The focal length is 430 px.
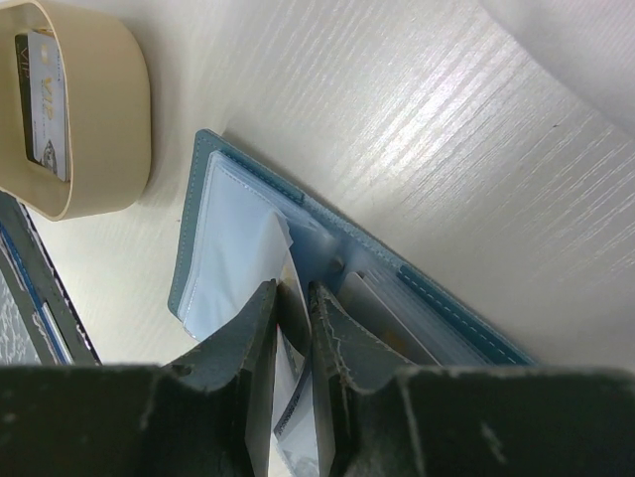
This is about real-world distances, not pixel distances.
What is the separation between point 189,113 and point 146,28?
5.1 centimetres

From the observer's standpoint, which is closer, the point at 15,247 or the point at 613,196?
the point at 613,196

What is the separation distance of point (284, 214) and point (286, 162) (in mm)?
23

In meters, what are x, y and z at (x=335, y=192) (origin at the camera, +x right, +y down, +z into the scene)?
(0.006, -0.016, 0.150)

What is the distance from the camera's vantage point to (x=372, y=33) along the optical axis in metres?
0.13

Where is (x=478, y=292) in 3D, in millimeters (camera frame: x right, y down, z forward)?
(46, 16, 125)

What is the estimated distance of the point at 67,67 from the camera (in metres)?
0.17

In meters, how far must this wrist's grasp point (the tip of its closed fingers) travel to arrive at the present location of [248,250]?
0.03

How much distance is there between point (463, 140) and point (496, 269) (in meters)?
0.04

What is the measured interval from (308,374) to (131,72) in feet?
0.51

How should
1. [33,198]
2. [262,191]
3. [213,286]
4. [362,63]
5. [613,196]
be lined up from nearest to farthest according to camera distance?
[613,196] < [362,63] < [262,191] < [213,286] < [33,198]

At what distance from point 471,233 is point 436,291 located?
0.78 inches

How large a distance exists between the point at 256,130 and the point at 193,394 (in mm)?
139

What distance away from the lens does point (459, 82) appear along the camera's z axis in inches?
4.62

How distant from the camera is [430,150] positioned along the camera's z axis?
0.13 m

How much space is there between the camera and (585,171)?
0.340 ft

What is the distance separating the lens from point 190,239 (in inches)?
7.65

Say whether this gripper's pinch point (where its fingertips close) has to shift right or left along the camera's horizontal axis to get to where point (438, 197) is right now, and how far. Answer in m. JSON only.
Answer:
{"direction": "right", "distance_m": 0.044}

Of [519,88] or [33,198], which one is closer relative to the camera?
[519,88]

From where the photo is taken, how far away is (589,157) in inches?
4.03

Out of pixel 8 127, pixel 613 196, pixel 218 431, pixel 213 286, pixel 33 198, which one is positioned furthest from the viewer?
pixel 8 127

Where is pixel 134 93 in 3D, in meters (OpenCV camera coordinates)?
(-0.085, -0.067, 0.195)

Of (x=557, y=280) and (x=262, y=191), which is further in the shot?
(x=262, y=191)

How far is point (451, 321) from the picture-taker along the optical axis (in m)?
0.12

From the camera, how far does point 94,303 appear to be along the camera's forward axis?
30.0 centimetres

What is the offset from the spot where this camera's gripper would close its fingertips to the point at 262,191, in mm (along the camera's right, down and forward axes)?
(-11, -34, 6)

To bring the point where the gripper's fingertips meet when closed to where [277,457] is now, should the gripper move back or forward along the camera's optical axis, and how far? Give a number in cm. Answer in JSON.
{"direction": "forward", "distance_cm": 3.4}
